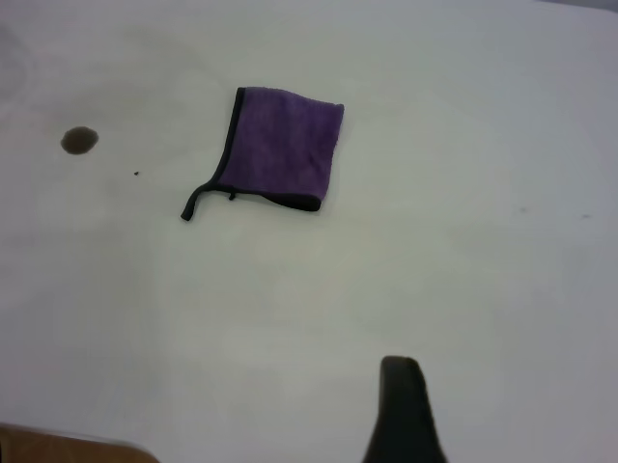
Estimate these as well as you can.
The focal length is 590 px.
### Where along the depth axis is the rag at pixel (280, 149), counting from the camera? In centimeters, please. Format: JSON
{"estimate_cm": 57.2}

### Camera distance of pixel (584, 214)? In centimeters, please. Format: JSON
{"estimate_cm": 55.9}

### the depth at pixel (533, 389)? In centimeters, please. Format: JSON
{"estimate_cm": 47.1}

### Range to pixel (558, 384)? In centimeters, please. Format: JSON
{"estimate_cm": 47.4}

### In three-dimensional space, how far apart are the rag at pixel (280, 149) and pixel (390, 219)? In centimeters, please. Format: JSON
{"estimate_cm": 12.6}

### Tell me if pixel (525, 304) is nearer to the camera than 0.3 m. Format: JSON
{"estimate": false}

